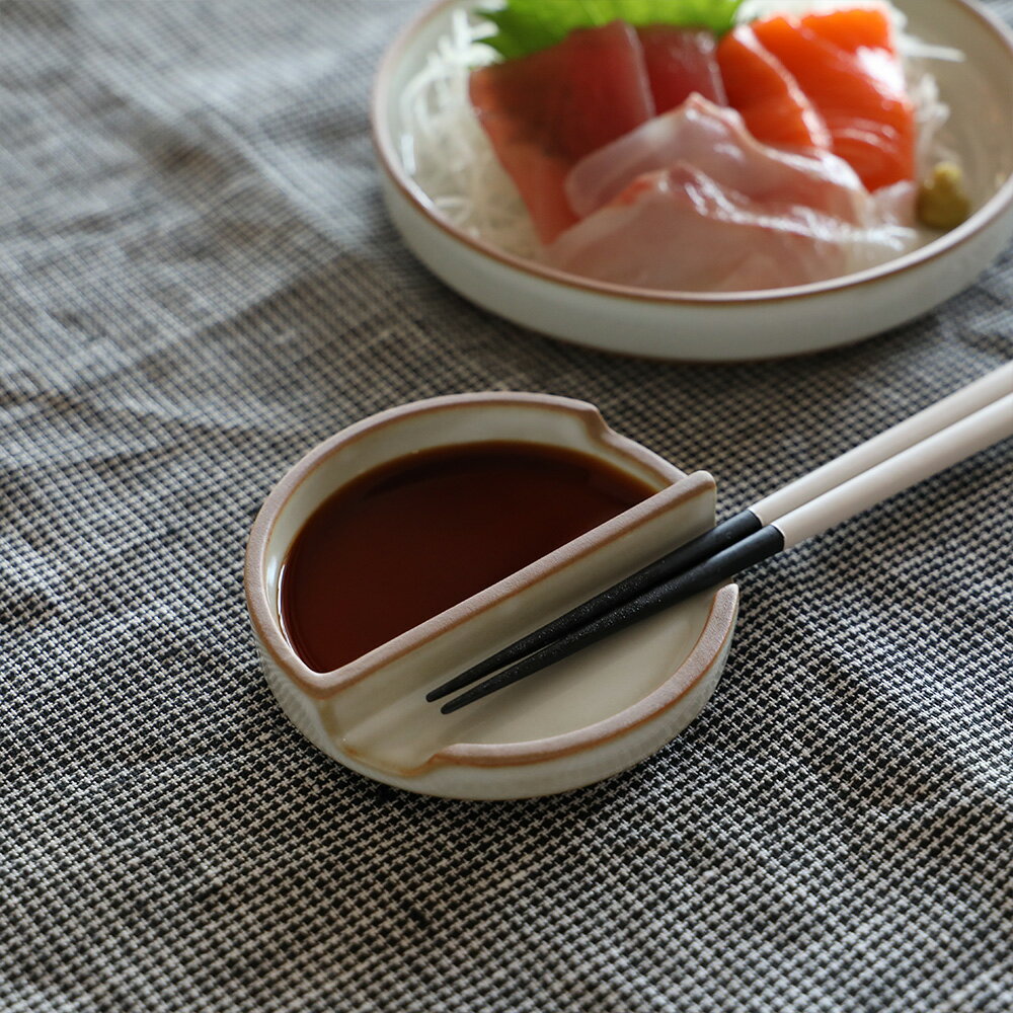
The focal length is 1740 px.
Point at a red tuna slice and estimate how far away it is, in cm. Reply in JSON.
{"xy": [560, 112], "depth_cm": 43.7}
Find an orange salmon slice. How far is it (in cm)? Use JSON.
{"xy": [851, 86], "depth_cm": 44.8}
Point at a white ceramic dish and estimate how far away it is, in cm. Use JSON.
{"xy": [545, 705], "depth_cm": 33.5}
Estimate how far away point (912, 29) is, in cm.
48.8
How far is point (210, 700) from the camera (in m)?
0.355
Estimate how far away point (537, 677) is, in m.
0.339
